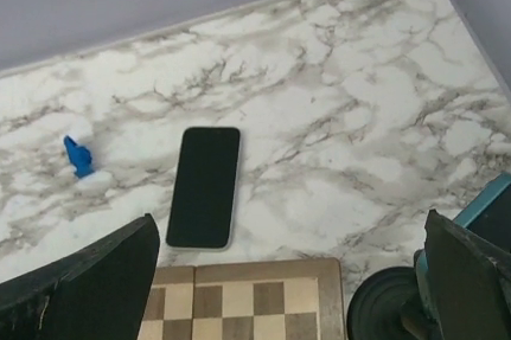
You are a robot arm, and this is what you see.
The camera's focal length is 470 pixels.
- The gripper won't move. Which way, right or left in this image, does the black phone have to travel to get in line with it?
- Right.
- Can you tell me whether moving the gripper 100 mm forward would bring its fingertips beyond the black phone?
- No.
